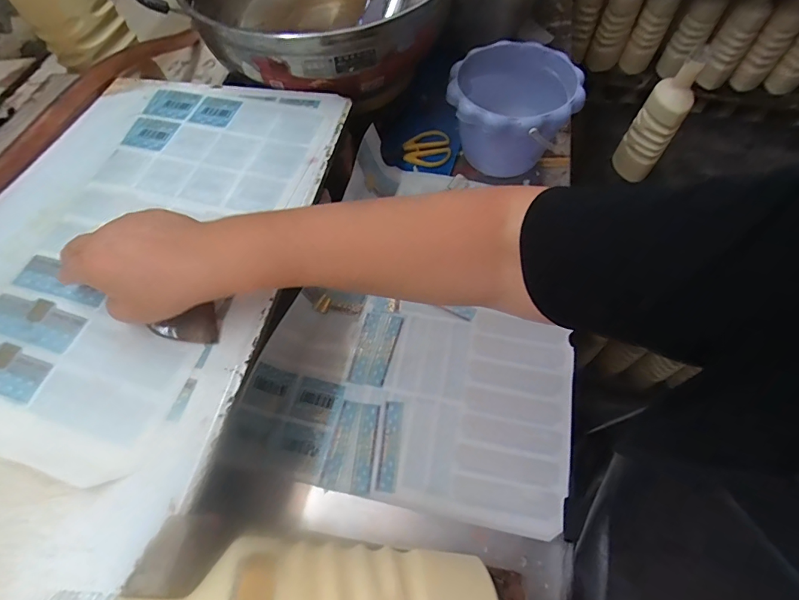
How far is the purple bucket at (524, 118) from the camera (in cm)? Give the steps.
Opposite edges: (445, 96), (586, 96)
True size ≈ 18.4 cm
Apparent size = 586 − 445 = 141 px
Focal length ≈ 430 px
Depth = focal length × true size ÷ apparent size = 430 × 18.4 ÷ 141 = 56.1 cm
